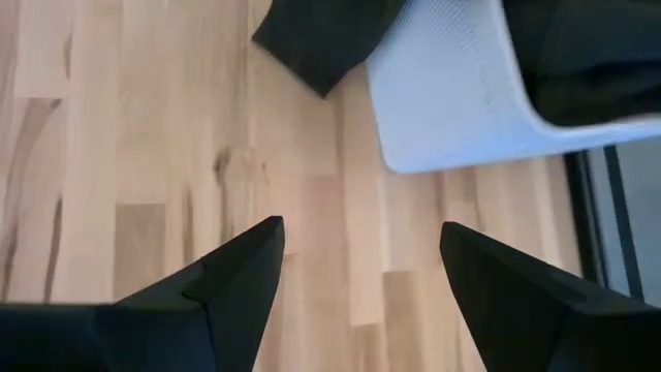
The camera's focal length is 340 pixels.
### Depth reading at the spot at pixel <525, 258>?
I'd say 7.8cm.

### Depth-wise, the spot at pixel <64, 222> or the spot at pixel <432, 331>: which comes first?
The spot at pixel <64, 222> is in front.

### What's the z-distance of the spot at pixel <97, 87> from the camera?
Its depth is about 32.5cm.

